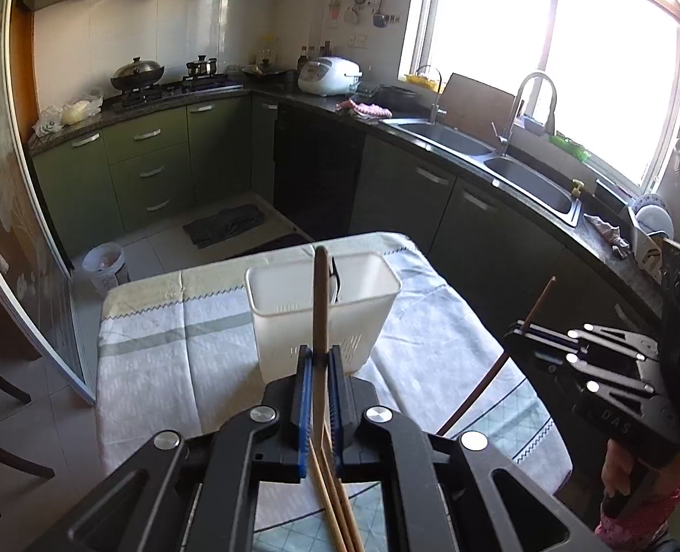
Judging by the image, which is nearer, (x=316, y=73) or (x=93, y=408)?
(x=93, y=408)

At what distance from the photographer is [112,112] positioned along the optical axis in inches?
42.83

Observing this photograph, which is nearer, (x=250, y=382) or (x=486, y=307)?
(x=250, y=382)

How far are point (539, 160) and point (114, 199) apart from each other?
2.145 meters

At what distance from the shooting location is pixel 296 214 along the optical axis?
1.677m

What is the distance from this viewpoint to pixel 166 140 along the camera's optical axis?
1.329 meters

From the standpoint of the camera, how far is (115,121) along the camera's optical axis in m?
1.046

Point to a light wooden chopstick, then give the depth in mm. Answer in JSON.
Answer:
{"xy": [320, 293], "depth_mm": 127}

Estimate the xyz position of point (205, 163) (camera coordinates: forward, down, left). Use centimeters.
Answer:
(159.5, -67.4, 78.7)

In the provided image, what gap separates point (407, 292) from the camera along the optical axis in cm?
52.6

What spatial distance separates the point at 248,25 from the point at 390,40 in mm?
1095

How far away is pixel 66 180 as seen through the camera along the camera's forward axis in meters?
1.009

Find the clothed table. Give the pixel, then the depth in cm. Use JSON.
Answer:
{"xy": [162, 343], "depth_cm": 37.6}

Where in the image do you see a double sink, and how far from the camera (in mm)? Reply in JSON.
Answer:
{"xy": [534, 179], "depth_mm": 1018}

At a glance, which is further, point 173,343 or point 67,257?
point 67,257

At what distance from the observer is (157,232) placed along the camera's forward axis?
1.638 meters

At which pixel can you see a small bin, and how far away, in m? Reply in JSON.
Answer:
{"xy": [104, 266], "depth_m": 1.226}

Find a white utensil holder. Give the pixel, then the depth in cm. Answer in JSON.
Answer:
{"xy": [291, 298], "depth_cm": 32.2}

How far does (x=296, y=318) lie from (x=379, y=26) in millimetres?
1819

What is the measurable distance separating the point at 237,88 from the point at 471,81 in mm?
1261

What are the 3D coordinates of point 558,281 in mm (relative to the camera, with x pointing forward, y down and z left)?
(745, 15, -658)

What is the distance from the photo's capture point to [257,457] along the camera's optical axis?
6.7 cm
